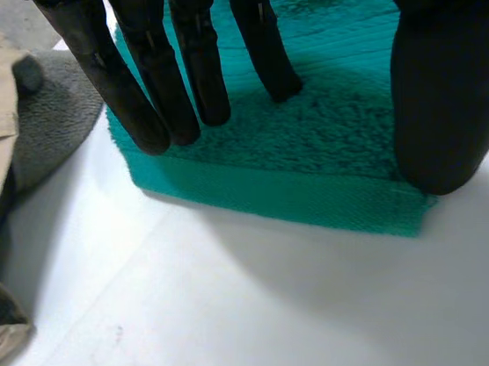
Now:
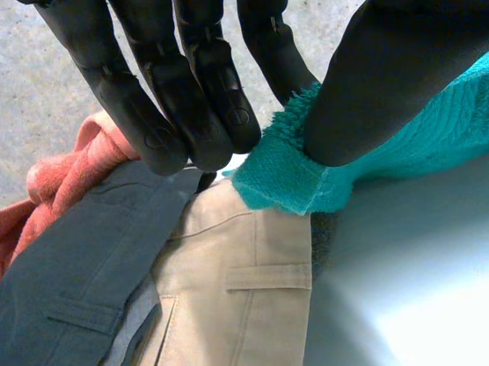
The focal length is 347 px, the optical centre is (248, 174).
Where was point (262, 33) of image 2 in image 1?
moved
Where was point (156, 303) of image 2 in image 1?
out of view
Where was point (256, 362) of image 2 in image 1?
out of view
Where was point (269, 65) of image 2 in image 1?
moved
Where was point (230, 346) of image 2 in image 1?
out of view
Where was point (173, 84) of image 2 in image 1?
moved
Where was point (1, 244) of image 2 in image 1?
out of view
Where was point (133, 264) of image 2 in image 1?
out of view
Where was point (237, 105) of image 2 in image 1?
moved
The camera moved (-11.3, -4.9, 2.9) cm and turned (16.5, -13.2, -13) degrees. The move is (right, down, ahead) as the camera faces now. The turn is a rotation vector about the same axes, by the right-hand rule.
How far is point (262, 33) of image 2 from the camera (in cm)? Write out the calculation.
In image 1: it moved, so can't triangulate
Depth ≈ 14.2 cm
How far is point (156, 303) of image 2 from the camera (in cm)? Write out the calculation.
In image 1: out of view, so can't triangulate
Depth ≈ 22.7 cm
